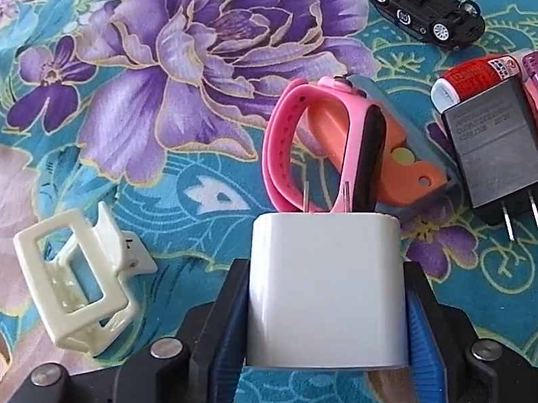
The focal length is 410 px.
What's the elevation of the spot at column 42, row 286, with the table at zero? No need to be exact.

1 inch

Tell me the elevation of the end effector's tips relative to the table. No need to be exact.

1 inch

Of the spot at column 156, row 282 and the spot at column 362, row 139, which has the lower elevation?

the spot at column 156, row 282

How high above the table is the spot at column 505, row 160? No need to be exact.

1 inch

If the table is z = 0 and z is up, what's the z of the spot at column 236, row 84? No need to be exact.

0 inches

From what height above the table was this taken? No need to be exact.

6 inches

